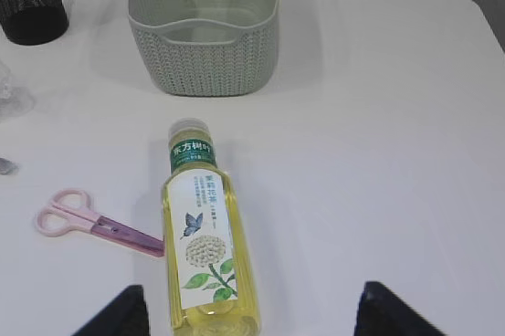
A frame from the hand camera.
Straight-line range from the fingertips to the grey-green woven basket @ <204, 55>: 369 mm.
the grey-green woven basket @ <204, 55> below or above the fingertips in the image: Above.
